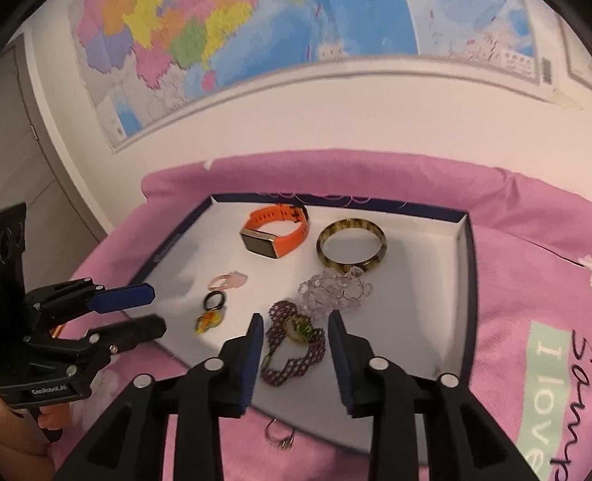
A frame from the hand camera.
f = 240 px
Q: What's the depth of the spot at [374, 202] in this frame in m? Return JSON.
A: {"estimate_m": 0.207}
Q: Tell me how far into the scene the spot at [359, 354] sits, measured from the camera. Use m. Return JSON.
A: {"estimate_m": 0.081}
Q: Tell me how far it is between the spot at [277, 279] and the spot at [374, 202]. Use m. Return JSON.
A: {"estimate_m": 0.110}
